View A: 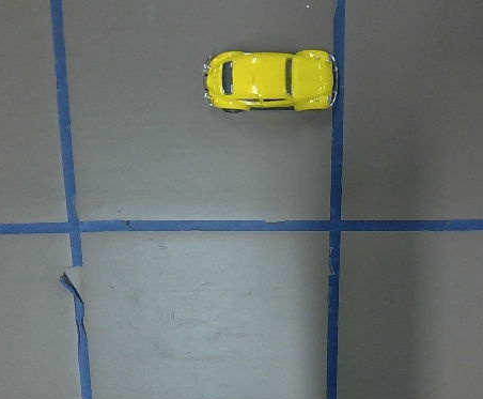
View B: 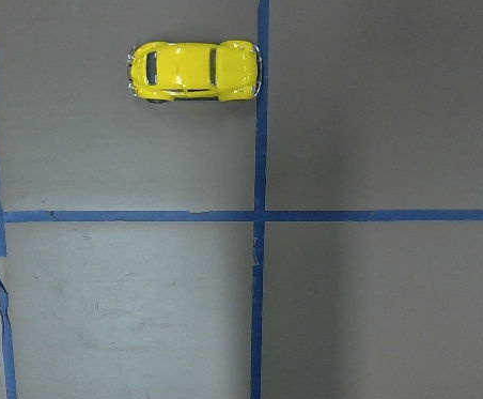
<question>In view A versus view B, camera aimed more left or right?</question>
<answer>Left</answer>
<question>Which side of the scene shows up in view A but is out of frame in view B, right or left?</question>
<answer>Left</answer>
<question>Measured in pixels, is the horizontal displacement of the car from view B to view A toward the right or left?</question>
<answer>Right</answer>
